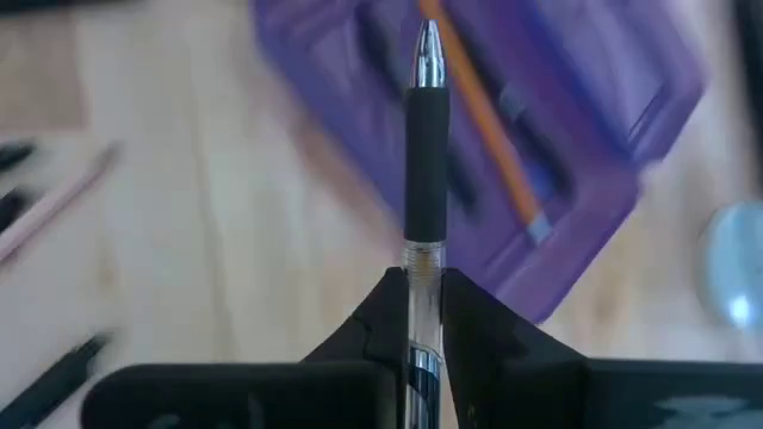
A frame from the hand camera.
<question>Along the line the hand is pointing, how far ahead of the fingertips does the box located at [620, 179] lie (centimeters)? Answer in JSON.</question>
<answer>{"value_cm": 14.1}</answer>
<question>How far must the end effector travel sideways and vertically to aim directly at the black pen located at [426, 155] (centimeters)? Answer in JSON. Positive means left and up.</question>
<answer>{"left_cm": 0.0, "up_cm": 3.7}</answer>
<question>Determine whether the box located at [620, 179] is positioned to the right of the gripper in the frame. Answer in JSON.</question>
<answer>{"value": true}</answer>
